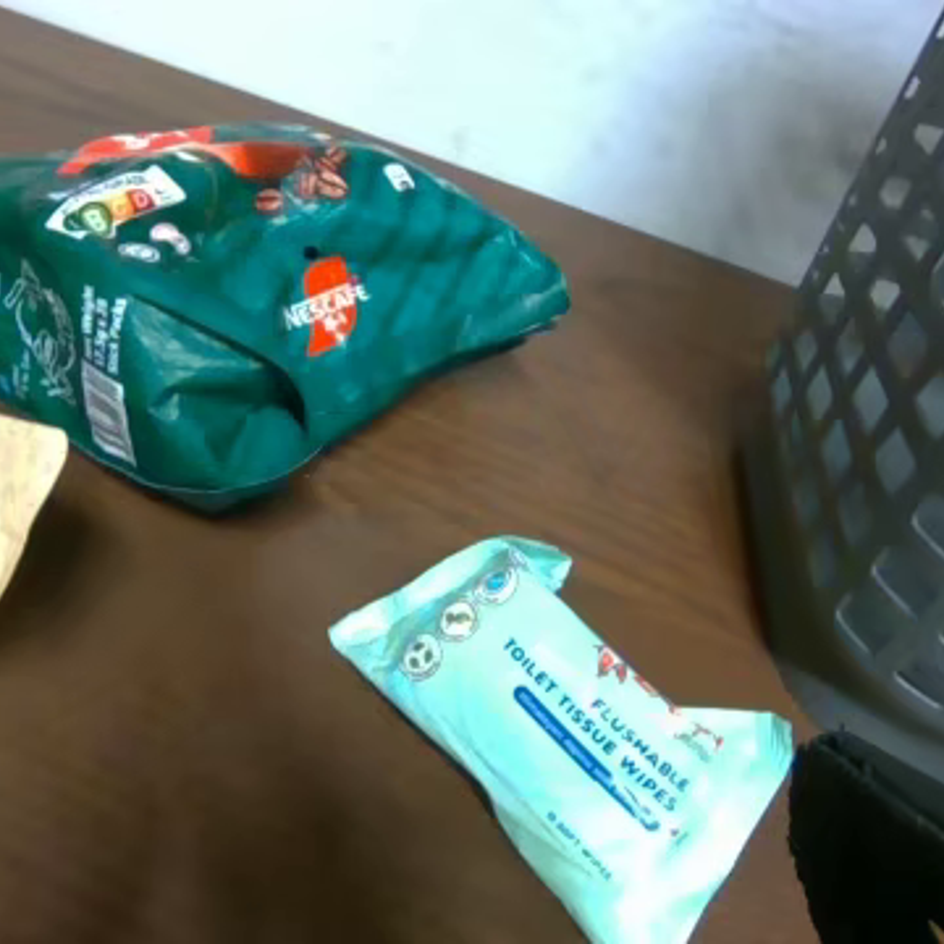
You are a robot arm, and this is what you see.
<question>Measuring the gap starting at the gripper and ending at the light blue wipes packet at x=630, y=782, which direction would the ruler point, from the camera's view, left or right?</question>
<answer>Right</answer>
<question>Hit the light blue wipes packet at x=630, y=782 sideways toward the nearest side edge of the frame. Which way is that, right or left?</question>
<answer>Right</answer>
